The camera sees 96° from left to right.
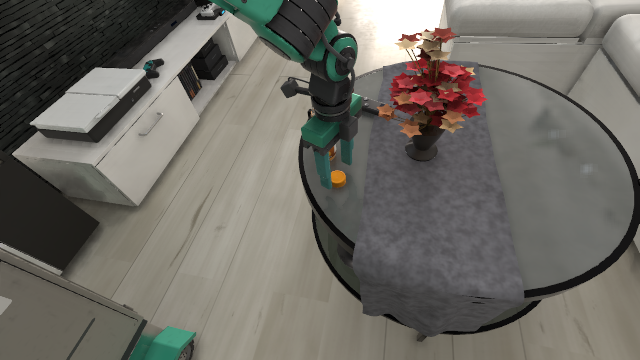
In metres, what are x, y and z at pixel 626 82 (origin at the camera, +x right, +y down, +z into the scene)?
(1.103, -0.351, 1.040)

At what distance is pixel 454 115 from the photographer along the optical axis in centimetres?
52.6

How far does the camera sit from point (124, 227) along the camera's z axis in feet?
4.011

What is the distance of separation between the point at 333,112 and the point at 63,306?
612mm

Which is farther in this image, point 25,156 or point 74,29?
point 74,29

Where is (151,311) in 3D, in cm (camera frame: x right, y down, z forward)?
(-57.9, 45.2, 99.3)

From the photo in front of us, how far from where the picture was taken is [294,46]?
1.105ft

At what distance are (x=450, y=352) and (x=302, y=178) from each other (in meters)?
0.673

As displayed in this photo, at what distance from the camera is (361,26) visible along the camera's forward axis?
2147 mm

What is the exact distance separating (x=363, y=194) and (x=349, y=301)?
481 mm

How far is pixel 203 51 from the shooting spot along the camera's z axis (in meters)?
1.724

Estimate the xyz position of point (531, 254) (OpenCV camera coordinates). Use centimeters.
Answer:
(38.4, 13.5, 52.5)

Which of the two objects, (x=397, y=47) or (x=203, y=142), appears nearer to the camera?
(x=203, y=142)

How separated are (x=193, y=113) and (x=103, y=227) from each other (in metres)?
0.691

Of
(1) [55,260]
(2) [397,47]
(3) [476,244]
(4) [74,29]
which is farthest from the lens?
(2) [397,47]

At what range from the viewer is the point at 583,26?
115.8 cm

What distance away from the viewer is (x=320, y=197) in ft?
2.127

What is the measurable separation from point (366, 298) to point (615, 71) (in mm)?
1294

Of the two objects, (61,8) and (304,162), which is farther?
(61,8)

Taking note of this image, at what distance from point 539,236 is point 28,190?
1.446 meters

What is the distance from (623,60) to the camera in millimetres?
1021

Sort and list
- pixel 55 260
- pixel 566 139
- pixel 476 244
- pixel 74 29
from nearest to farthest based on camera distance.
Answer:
pixel 476 244, pixel 566 139, pixel 55 260, pixel 74 29

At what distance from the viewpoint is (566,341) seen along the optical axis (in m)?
0.828
